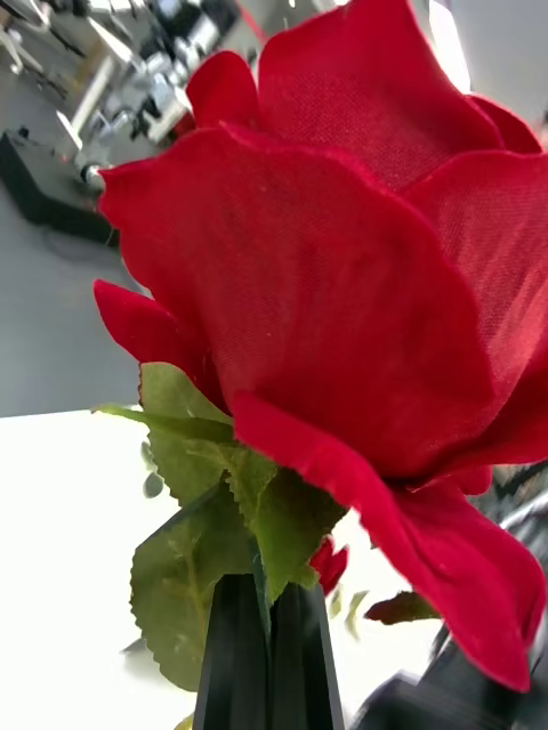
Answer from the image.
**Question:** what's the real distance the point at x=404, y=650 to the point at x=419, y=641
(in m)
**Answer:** roughly 0.05 metres

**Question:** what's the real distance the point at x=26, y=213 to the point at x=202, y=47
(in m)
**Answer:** roughly 1.23 metres

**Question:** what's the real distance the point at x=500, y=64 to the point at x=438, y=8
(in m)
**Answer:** roughly 0.73 metres

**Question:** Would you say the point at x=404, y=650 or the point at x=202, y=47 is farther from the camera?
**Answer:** the point at x=202, y=47

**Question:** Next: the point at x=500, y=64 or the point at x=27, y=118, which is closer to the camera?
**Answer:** the point at x=27, y=118

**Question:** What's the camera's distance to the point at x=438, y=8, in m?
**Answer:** roughly 3.85 metres

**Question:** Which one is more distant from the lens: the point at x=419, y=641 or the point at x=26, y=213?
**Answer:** the point at x=26, y=213

